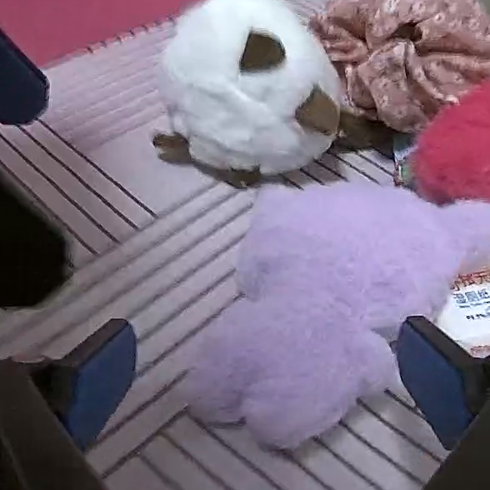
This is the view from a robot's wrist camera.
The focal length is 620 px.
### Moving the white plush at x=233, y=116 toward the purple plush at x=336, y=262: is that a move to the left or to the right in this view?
right

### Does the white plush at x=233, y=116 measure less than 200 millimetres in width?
yep

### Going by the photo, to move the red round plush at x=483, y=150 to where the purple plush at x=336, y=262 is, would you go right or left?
left

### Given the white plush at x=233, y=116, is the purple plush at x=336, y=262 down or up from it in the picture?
down

